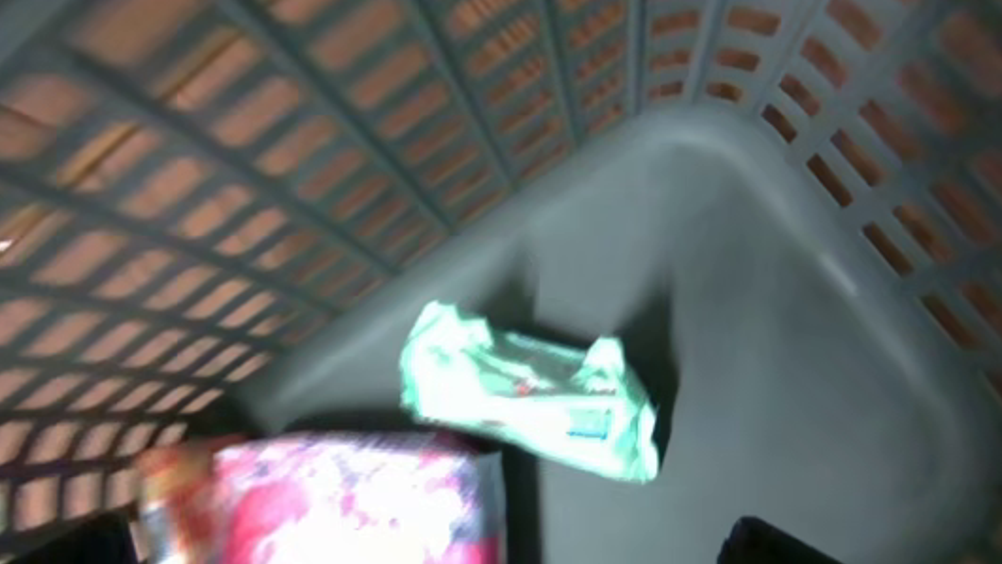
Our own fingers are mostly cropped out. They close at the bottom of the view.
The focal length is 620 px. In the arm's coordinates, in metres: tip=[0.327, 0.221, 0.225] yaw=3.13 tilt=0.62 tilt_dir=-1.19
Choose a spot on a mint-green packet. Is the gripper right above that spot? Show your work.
Mint-green packet: pixel (525, 391)
Spot straight below the gripper: (535, 451)
Gap right in the image ~ 0.000 m
Gap up in the image ~ 0.029 m
Image right, in the arm's axes = (cos(yaw), sin(yaw)) = (cos(3.13), sin(3.13)) = (-1.000, 0.012)
Image up, in the arm's axes = (-sin(yaw), cos(yaw)) = (-0.012, -1.000)
Move = gap right * image right + gap up * image up = 0.000 * (-1.000, 0.012) + 0.029 * (-0.012, -1.000) = (0.000, -0.029) m
Goal = tip + move = (0.327, 0.221) + (0.000, -0.029) = (0.327, 0.192) m
Distance to move = sqrt(0.000**2 + (-0.029)**2) = 0.029 m
Lined up (within 0.02 m)? 0.029 >= 0.02, so no
